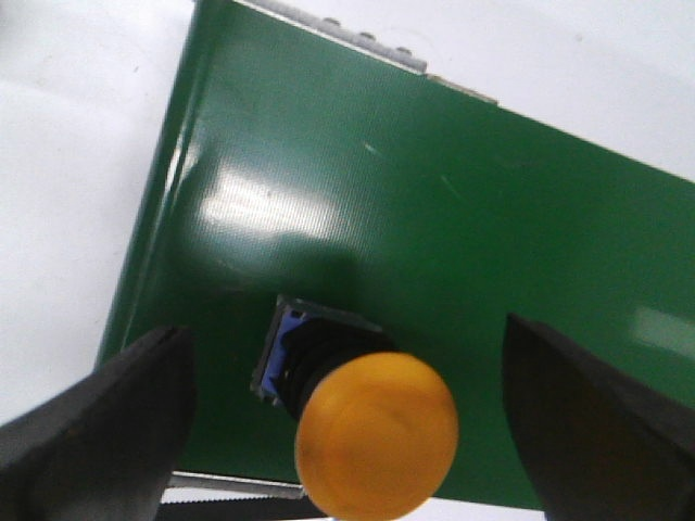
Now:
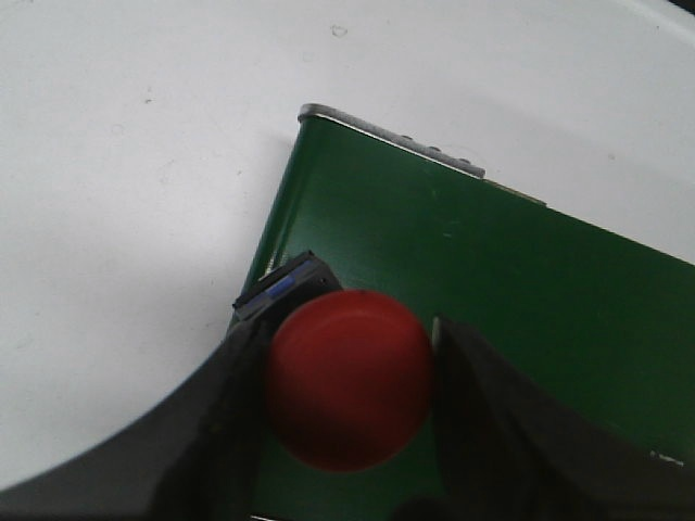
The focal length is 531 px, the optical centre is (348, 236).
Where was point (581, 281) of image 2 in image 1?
[532, 190]
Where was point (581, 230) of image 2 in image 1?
[535, 131]
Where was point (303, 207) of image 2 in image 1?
[201, 115]
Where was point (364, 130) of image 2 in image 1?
[274, 12]
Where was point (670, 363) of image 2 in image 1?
[622, 273]
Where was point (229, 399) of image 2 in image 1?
on the gripper
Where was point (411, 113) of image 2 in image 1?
out of view
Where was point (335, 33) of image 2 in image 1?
out of view
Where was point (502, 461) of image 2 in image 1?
on the gripper
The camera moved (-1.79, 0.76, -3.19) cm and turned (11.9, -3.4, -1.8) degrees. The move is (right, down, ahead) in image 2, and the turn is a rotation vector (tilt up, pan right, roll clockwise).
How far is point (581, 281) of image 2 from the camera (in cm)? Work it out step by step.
Same point in image 1: (532, 190)
Lens distortion: small
Without the rotation = (532, 190) rotated by (-11.9, 3.4, 1.8) degrees = (569, 307)
Parallax in y = 307 - 281 = 26 px
Pixels from centre = 307 - 236 = 71 px
Depth = (focal length * move down - pixels from centre * move ahead) / parallax = (531 * 0.76 - 71 * (-3.19)) / 26 = (403.56 - (-226.49)) / 26 = 630.05 / 26 = 24.2 cm
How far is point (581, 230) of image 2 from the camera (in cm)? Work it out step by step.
Same point in image 1: (535, 131)
Lens distortion: small
Without the rotation = (535, 131) rotated by (-11.9, 3.4, 1.8) degrees = (569, 248)
Parallax in y = 248 - 230 = 18 px
Pixels from centre = 248 - 236 = 12 px
Depth = (focal length * move down - pixels from centre * move ahead) / parallax = (531 * 0.76 - 12 * (-3.19)) / 18 = (403.56 - (-38.28)) / 18 = 441.84 / 18 = 24.5 cm
